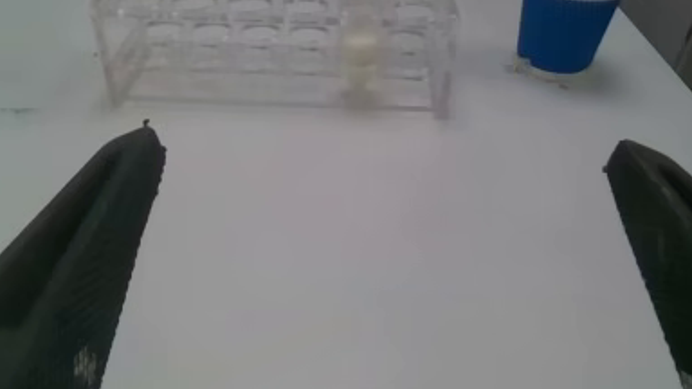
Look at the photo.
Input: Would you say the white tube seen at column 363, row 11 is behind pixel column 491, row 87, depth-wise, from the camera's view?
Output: nope
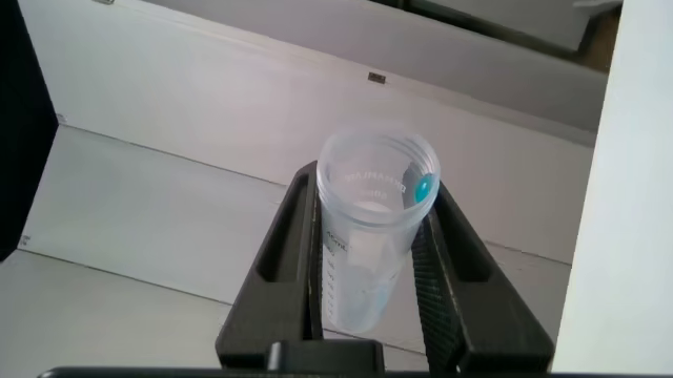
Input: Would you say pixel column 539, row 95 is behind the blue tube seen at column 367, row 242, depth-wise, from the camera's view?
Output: yep
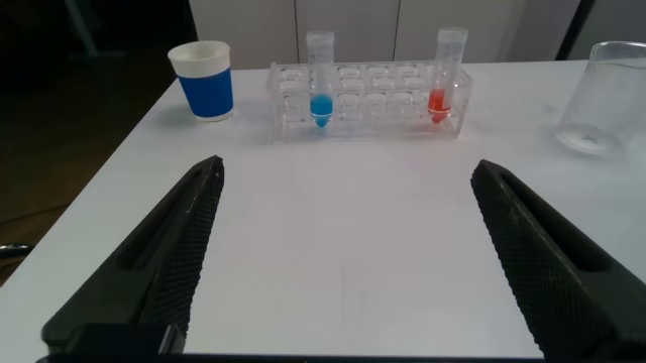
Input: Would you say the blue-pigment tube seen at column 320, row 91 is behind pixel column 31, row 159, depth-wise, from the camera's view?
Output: nope
